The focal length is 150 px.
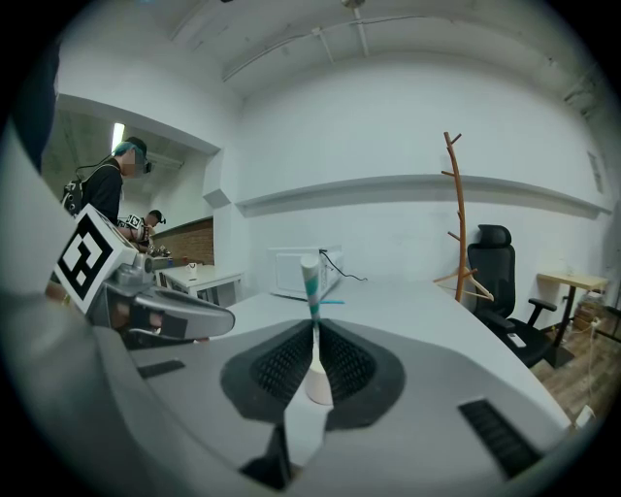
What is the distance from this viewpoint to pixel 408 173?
84.4cm

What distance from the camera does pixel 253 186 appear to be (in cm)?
136.4

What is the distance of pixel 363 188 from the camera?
109.6 centimetres

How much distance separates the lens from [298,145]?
1157 millimetres

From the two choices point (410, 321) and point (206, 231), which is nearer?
point (410, 321)

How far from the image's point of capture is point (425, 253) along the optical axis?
0.928 meters

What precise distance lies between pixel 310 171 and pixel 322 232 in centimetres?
52.0

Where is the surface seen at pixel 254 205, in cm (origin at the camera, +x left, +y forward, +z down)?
(66.2, 154.5, -47.0)

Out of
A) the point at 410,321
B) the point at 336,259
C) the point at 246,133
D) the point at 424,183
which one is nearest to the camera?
the point at 410,321

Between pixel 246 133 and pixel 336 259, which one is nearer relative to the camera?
pixel 336 259

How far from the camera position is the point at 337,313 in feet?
1.790

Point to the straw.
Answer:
(310,283)

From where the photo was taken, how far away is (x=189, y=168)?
7.201 ft

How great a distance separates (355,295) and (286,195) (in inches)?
42.14

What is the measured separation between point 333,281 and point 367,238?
495 millimetres

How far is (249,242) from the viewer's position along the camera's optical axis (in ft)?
5.222

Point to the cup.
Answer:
(318, 385)

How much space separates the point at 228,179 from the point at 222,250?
0.818m

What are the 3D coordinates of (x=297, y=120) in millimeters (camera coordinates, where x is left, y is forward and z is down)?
(158, 1158, -1226)
